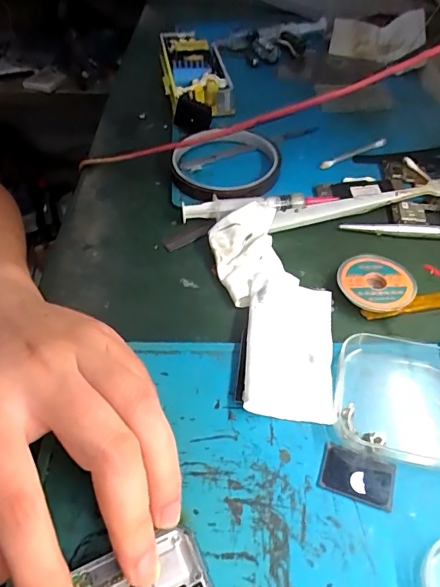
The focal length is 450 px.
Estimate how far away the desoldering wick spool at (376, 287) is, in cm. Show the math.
Edge pixels: (337, 284), (416, 284)
Actual size ≈ 4.9 cm
Apparent size = 416 - 337 = 79 px
Depth = focal length · actual size / apparent size = 450 · 4.9 / 79 = 27.9 cm
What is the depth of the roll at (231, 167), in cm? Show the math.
Edge pixels: (171, 171), (281, 161)
Actual size ≈ 8.6 cm
Apparent size = √((281 - 171)² + (171 - 161)²) = 110 px
Depth = focal length · actual size / apparent size = 450 · 8.6 / 110 = 35.2 cm
